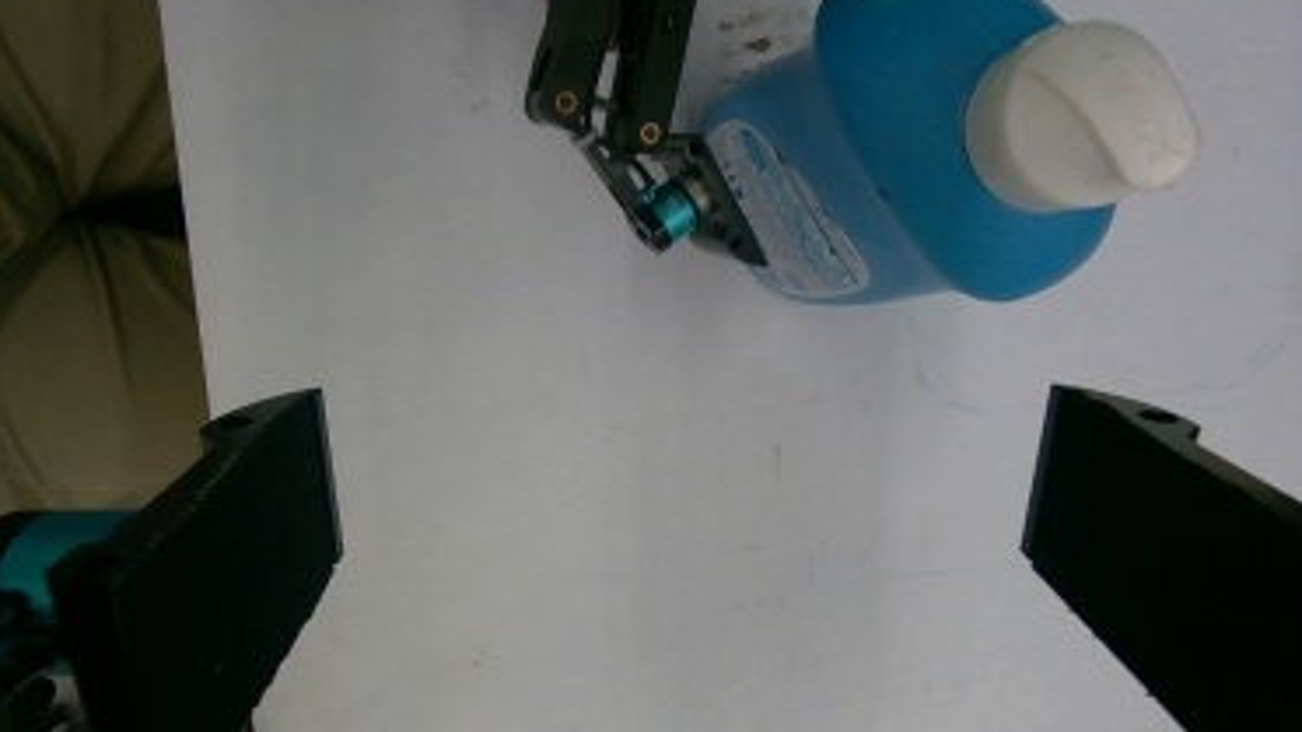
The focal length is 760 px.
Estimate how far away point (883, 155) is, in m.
0.164
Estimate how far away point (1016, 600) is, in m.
0.348
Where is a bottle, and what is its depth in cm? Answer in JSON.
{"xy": [890, 145], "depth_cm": 16.2}
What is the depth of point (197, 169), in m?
0.307
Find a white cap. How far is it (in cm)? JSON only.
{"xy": [1079, 117], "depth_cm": 13.1}
